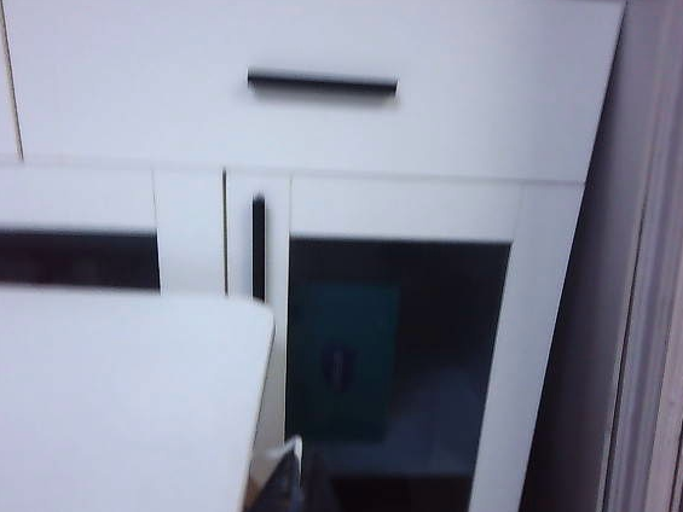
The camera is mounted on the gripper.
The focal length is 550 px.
(1) How far is the white table at [91, 406] from me, looking through this camera? Measure in m.
Solution: It's roughly 0.388m from the lens.
(2) How far is pixel [69, 221] from me, looking through this camera? Measure in m.
Solution: It's roughly 0.595m from the lens.
(3) How far is pixel [534, 56] from me, looking through this camera? Measure in m.
Solution: It's roughly 0.560m from the lens.
(4) How far is pixel [456, 216] from me, looking through this camera? Measure in m.
Solution: It's roughly 0.619m from the lens.
(5) How far is pixel [582, 259] from me, looking through this camera? Measure in m.
Solution: It's roughly 0.650m from the lens.
